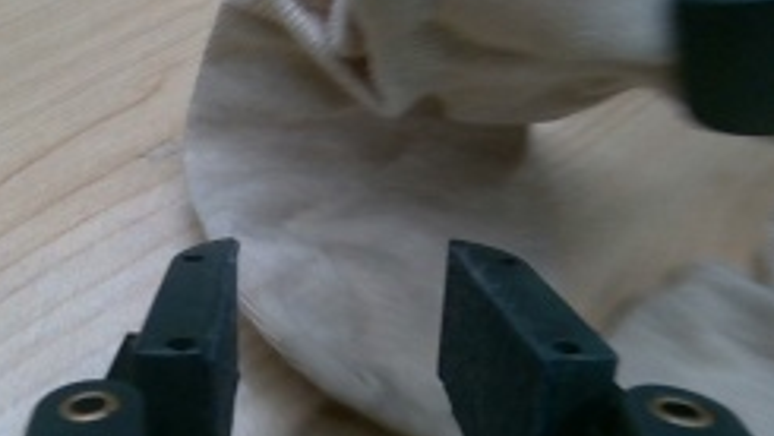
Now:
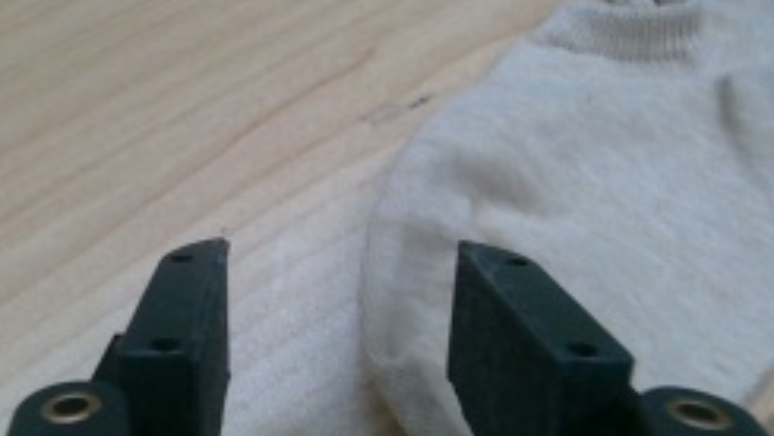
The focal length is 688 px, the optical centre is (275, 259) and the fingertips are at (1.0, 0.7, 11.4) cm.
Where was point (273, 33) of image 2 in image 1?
[60, 65]
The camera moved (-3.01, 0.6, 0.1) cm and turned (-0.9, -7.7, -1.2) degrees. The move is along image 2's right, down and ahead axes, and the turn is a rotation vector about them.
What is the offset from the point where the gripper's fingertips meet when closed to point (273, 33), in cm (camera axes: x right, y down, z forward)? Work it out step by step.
Same point in image 1: (60, 65)
Lens distortion: small
Corrected for the turn = (60, 65) rotated by (0.9, 7.7, 1.2) degrees = (161, 56)
Parallax in x = 161 − 273 = -112 px
Pixels from centre = 161 − 275 = -114 px
Depth = (focal length × move right − pixels from centre × move ahead) / parallax = (688 × (-3.01) − (-114) × 0.1) / (-112) = (-2070.88 − (-11.4)) / (-112) = -2059.48 / (-112) = 18.4 cm
Right of the camera = (x − centre x) × depth / focal length = (273 − 275) × 18.4 / 688 = -0.1 cm
Down from the camera = (y − centre y) × depth / focal length = (33 − 259) × 18.4 / 688 = -6.0 cm
From the fingertips = (right, down, depth) − fingertips = (-0.1, -6.0, 18.4) − (1.0, 0.7, 11.4) = (-1.1, -6.7, 7.0) cm
Would the fingertips close on that exact spot? no
